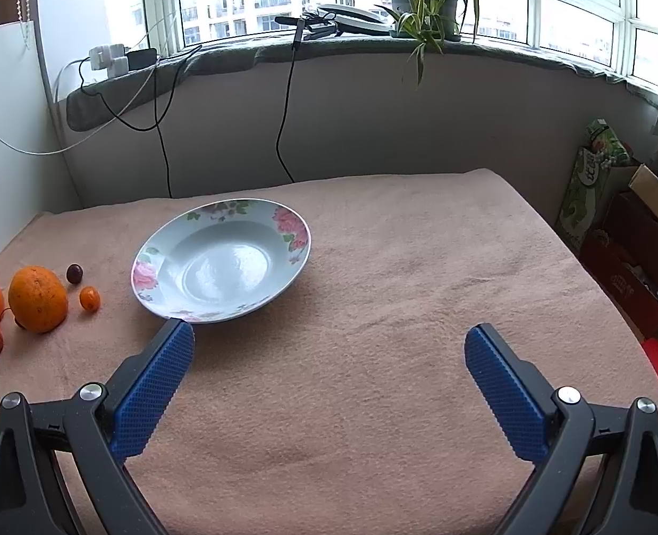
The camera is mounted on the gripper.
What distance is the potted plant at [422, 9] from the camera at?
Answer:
34.2 cm
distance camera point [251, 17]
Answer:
99.5 cm
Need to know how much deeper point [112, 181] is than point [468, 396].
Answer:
35.4 cm
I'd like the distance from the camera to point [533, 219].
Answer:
35.1 cm
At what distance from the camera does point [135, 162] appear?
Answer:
53.1 cm
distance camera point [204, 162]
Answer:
54.5 cm
